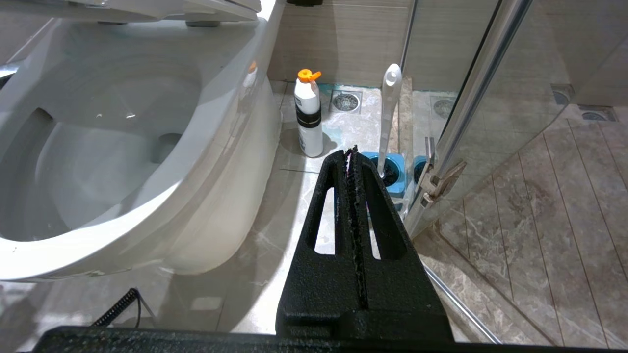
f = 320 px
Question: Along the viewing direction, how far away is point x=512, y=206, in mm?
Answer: Its depth is about 693 millimeters.

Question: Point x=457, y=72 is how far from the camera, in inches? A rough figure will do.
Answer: It's about 15 inches away.

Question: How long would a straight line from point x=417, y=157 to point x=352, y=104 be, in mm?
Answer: They're about 451 millimeters apart.

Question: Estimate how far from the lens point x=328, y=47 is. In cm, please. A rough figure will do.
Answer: I'd say 87 centimeters.

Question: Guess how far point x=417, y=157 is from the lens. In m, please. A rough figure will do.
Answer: Somewhere near 0.52 meters.

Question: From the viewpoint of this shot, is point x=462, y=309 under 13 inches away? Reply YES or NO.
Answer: NO.

